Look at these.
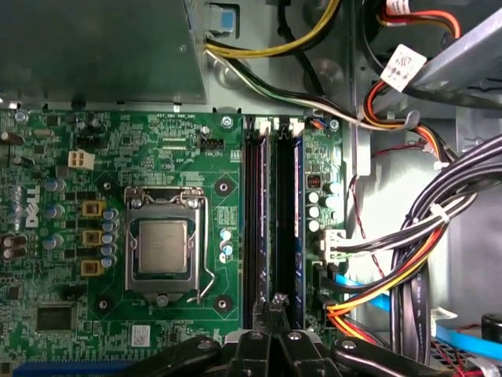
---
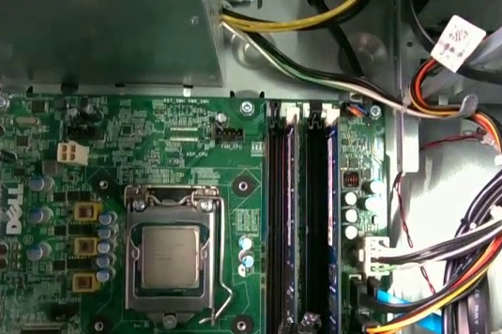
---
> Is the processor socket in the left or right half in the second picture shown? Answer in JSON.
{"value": "left"}
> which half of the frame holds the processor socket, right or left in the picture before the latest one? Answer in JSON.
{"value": "left"}
